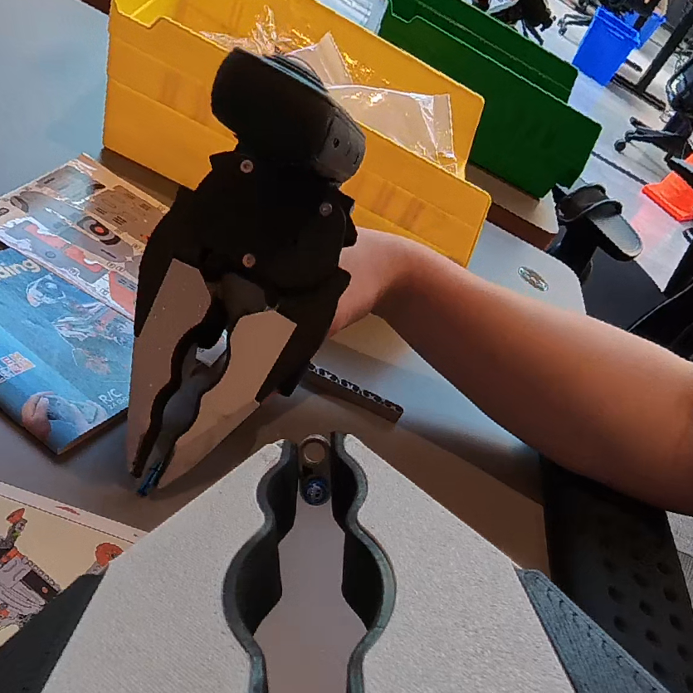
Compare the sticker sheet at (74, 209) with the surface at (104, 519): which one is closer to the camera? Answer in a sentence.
The closer one is the surface at (104, 519).
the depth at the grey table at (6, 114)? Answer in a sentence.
The grey table at (6, 114) sits about 50.9 centimeters away.
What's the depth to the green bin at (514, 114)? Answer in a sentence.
It's roughly 86.8 centimeters from the lens.
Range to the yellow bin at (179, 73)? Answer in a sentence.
I'd say 49.5 centimeters.
